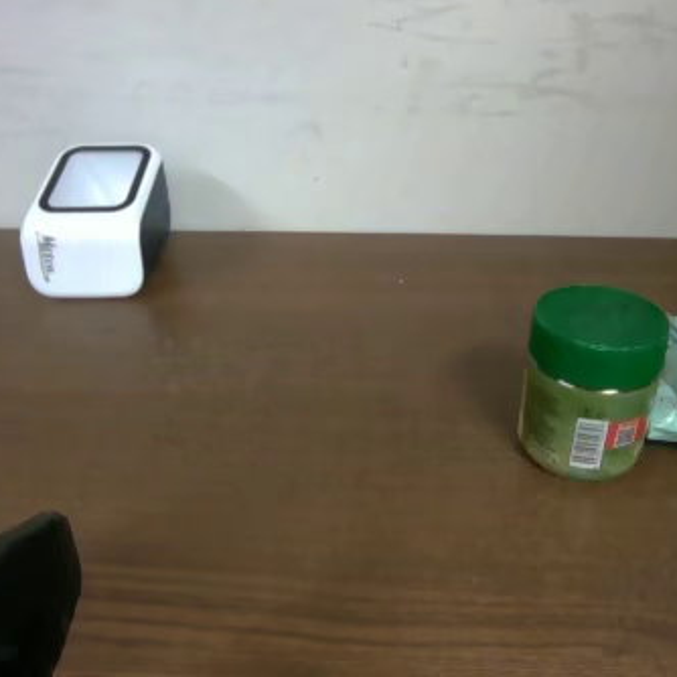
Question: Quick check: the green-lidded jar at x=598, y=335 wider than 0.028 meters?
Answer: Yep.

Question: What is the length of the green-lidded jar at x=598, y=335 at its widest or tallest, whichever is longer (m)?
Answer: 0.100 meters.

